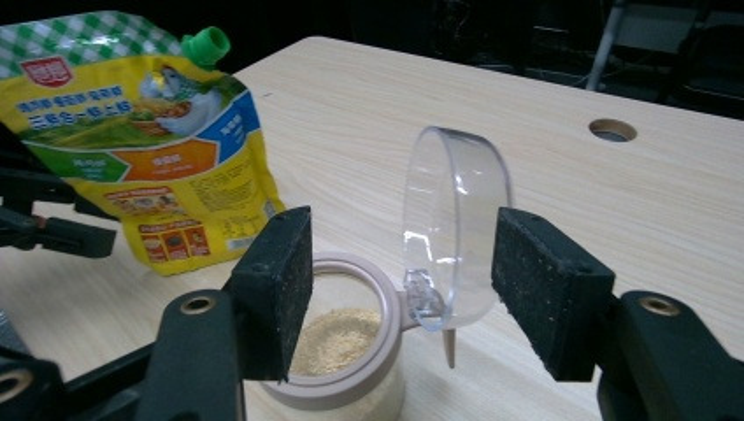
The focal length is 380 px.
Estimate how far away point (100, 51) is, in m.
0.213
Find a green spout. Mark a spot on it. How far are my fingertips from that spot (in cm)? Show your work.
Where the fingertips would meet: pixel (401, 232), depth ≈ 11.2 cm
Green spout: pixel (206, 48), depth ≈ 21.7 cm
Ahead = object depth - fingertip depth = 21.7 - 11.2 = 10.5 cm
Right of the fingertips ≈ -10.3 cm
Down from the fingertips ≈ -10.0 cm
Total distance = √(ahead² + right² + down²) = √(10.5² + (-10.3)² + (-10.0)²) = 17.8 cm
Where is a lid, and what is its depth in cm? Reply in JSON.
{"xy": [458, 188], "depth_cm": 11.8}
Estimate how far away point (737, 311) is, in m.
0.271
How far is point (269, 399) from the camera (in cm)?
25.2
